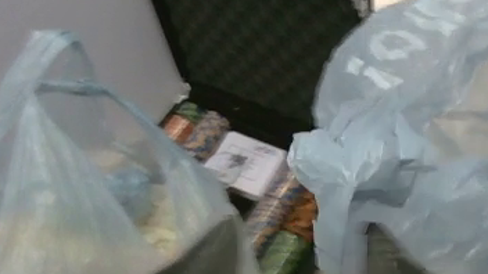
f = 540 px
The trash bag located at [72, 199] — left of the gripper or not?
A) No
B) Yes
B

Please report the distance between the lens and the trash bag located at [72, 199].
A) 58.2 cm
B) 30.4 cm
B

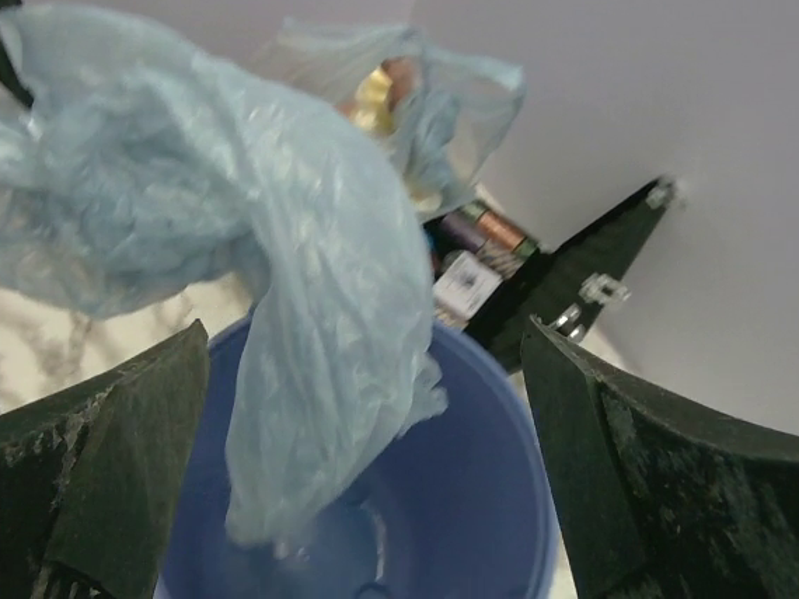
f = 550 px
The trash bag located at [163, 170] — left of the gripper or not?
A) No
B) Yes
B

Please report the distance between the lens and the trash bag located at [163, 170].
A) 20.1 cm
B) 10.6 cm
A

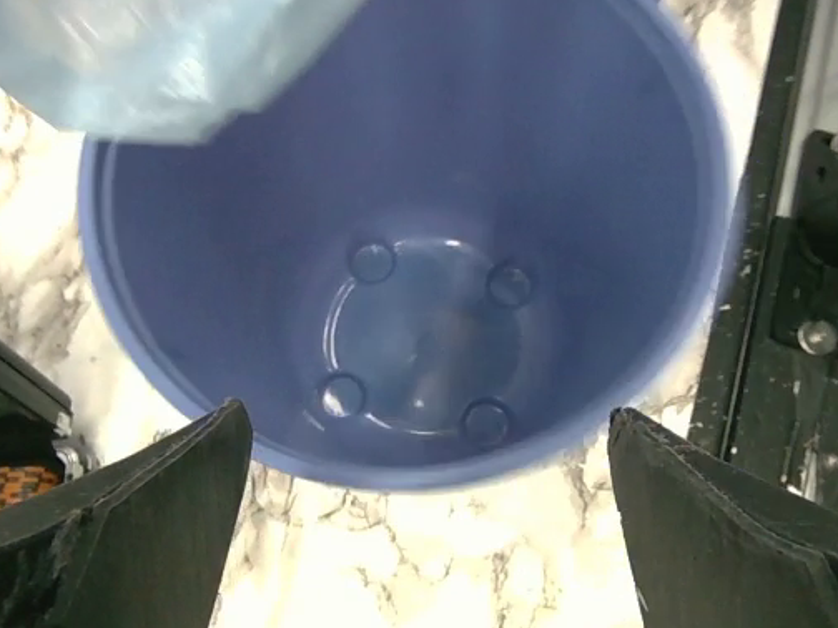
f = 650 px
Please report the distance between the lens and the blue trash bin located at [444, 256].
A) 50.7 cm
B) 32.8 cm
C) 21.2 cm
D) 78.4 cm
A

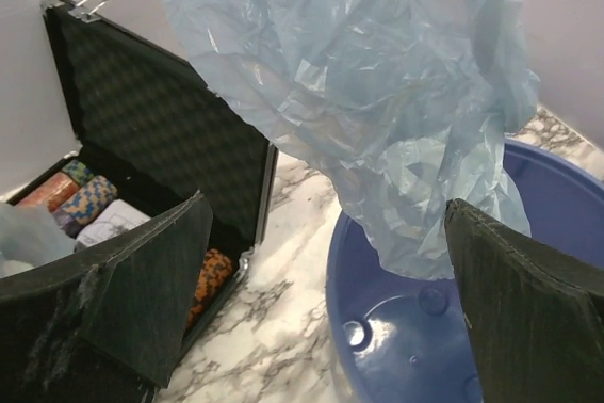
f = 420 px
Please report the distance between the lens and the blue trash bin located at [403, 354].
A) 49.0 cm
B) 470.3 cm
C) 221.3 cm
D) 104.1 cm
A

